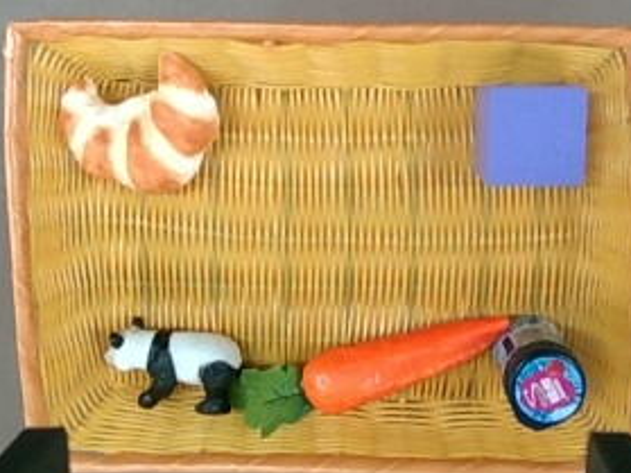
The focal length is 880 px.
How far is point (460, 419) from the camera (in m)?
0.59
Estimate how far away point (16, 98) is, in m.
0.54
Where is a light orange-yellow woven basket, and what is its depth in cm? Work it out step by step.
Position in the image: (338, 220)
Edge pixels: (327, 472), (332, 26)
Span in pixels = sqrt((332 - 327)**2 + (472 - 26)**2) = 446 px
Actual span ~ 27.9 cm
Depth = focal length * actual span / span in pixels = 880 * 27.9 / 446 = 55.0 cm
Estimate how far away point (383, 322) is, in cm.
60.6
